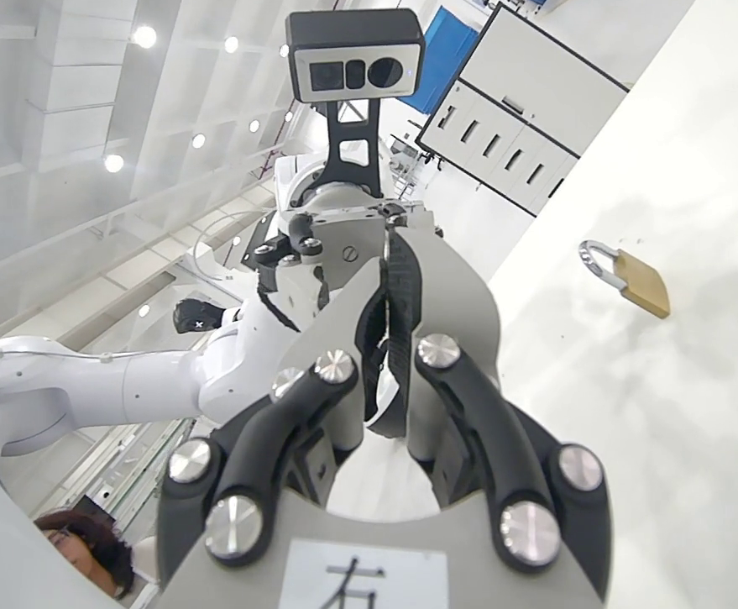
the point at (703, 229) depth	25 cm.
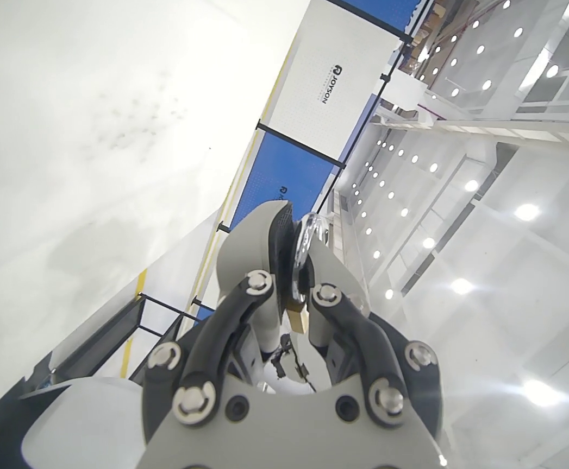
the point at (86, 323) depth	175 cm.
